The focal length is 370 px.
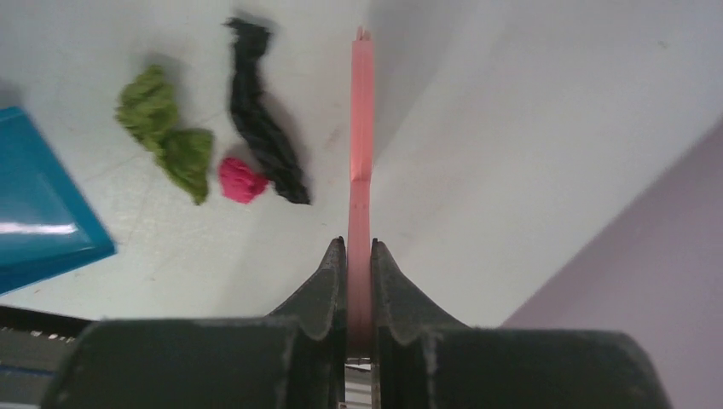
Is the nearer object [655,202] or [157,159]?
[157,159]

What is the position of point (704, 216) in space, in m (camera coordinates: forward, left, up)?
(0.366, -0.343, -0.011)

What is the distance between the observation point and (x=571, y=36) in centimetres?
27.1

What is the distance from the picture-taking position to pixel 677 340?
14.03 inches

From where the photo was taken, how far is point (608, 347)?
0.112ft

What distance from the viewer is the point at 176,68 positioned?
0.235 m

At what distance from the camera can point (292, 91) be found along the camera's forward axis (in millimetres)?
257

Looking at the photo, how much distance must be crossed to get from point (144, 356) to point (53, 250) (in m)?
0.350

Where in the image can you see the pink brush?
(361, 128)

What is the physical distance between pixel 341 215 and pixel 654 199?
1.093 feet

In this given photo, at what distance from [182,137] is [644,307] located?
0.472 metres

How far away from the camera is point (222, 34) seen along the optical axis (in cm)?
22.9

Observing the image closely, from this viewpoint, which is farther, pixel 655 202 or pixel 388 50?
pixel 655 202

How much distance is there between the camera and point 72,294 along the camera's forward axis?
1.062 feet

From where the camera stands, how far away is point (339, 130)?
0.281m

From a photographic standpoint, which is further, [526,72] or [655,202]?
[655,202]

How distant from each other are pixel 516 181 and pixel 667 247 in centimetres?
19.6

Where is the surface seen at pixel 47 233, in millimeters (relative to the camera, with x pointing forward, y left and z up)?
(284, 248, -22)
